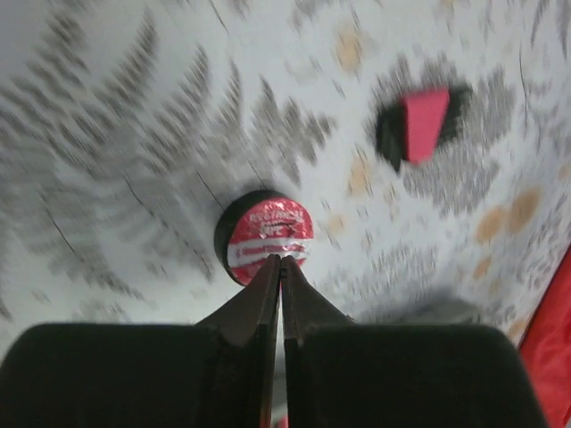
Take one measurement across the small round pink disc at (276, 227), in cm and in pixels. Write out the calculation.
Physical size ≈ 4.3 cm
Edges: (215, 250), (310, 216)
Apparent size = √((310 − 215)² + (250 − 216)²) = 101 px
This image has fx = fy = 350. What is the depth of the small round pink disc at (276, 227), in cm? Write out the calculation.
Distance from the camera = focal length × physical size ÷ apparent size = 350 × 4.3 ÷ 101 = 14.9 cm
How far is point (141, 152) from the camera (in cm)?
11.9
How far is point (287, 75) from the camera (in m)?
0.135
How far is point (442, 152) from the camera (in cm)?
19.6
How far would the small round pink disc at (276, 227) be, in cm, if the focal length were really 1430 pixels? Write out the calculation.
Distance from the camera = focal length × physical size ÷ apparent size = 1430 × 4.3 ÷ 101 = 60.9 cm
